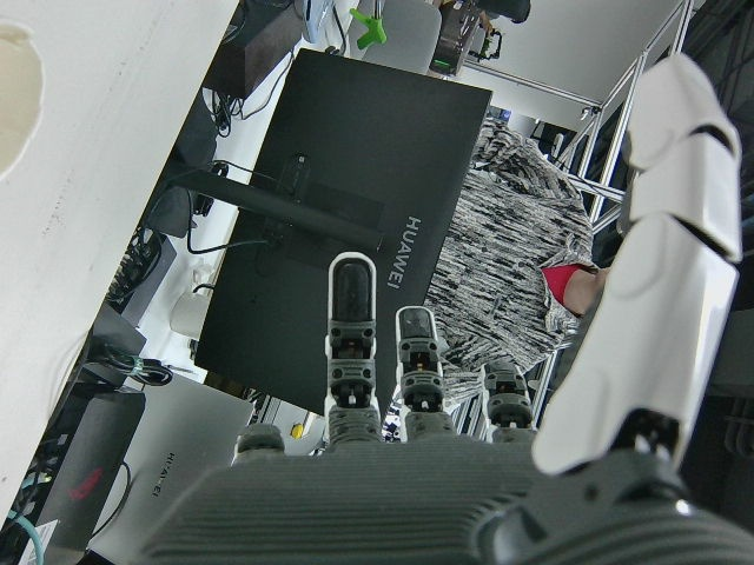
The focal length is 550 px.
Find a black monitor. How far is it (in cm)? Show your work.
Location: (368, 146)
Edges: (284, 399), (394, 69)
Size in the image = sqrt((394 - 284)^2 + (399 - 69)^2) = 348 px
True size: about 51.7 cm
Depth = focal length * true size / size in the image = 550 * 51.7 / 348 = 81.7 cm
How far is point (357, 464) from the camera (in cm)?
10.1
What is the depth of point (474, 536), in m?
0.085
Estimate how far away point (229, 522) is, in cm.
9.2
